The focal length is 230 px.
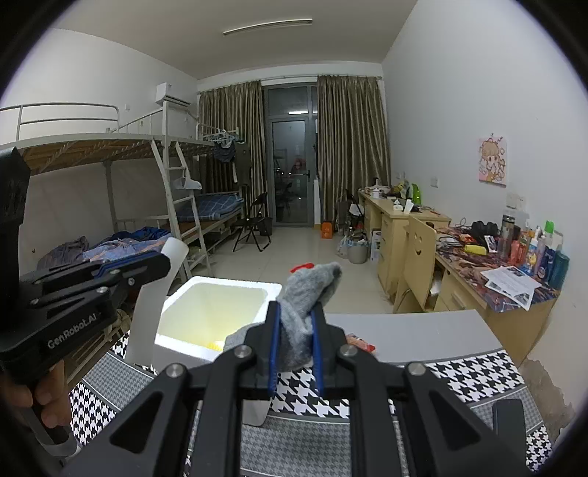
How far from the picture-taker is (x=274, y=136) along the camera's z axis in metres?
3.611

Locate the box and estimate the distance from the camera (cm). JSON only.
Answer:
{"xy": [213, 312], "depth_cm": 38.5}

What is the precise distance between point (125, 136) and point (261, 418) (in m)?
1.828

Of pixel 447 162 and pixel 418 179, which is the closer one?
pixel 447 162

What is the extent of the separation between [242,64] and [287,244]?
3.298 meters

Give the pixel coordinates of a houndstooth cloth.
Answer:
(470, 377)

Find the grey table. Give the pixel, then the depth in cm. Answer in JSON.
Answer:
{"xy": [423, 330], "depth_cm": 43.9}

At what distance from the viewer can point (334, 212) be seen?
3.691 meters

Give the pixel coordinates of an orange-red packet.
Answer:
[362,343]

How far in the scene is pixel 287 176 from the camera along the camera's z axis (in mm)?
3837

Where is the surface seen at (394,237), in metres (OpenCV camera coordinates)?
(0.797, -0.102, 1.664)

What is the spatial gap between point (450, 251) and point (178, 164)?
3.596 metres

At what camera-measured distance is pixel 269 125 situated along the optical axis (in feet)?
11.551

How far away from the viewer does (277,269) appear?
98.05 inches

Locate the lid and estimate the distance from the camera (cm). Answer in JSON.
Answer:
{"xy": [154, 305], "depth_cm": 14.6}

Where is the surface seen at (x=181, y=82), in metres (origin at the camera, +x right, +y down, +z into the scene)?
(-1.955, -2.925, 2.730)

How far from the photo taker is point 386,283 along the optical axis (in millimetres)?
1872

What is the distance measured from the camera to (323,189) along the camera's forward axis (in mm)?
3605

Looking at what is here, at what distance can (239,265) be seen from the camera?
260.9 cm

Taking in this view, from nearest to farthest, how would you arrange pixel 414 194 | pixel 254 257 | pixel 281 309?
pixel 281 309 → pixel 414 194 → pixel 254 257

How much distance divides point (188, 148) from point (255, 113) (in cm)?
156.1

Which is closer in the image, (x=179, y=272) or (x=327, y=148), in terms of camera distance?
(x=179, y=272)
